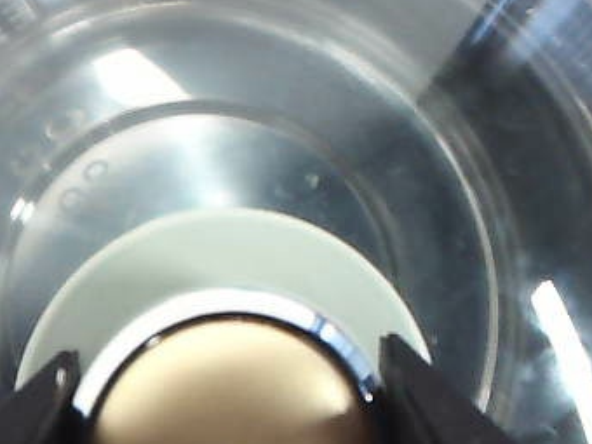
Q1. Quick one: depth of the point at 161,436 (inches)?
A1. 4.4 in

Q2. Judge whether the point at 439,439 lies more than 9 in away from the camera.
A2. Nope

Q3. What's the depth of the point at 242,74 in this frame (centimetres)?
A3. 25.0 cm

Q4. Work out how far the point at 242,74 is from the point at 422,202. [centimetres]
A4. 7.6 cm

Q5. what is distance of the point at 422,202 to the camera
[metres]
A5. 0.273 m

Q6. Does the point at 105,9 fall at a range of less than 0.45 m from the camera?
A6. Yep

